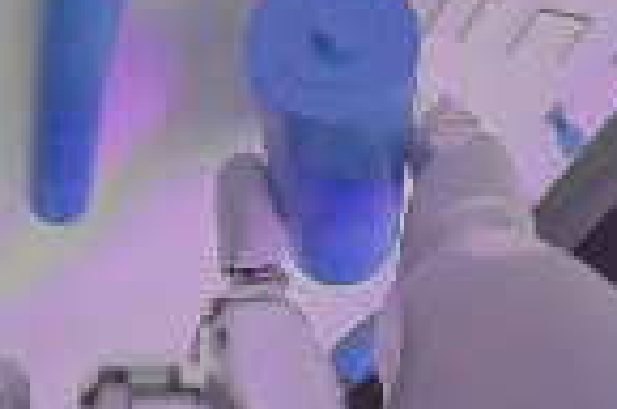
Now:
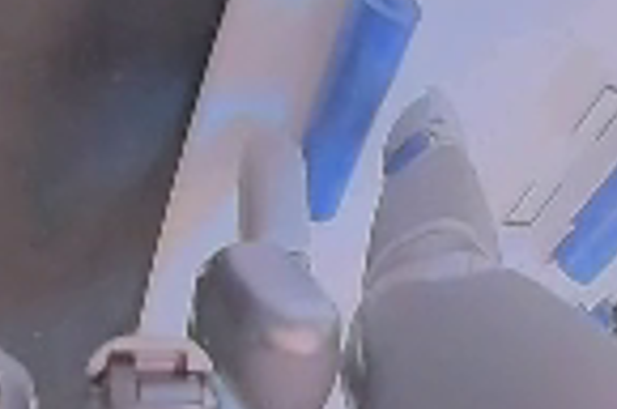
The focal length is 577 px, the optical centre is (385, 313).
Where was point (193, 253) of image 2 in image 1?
out of view
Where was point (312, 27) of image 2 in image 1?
out of view
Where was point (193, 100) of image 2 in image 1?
out of view
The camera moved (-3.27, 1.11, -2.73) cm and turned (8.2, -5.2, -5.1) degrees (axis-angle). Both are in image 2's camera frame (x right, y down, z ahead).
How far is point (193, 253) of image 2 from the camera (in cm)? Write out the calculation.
Match in image 1: out of view, so can't triangulate
Estimated depth ≈ 14.6 cm
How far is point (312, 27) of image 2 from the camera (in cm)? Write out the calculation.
Match in image 1: out of view, so can't triangulate
Estimated depth ≈ 11.4 cm
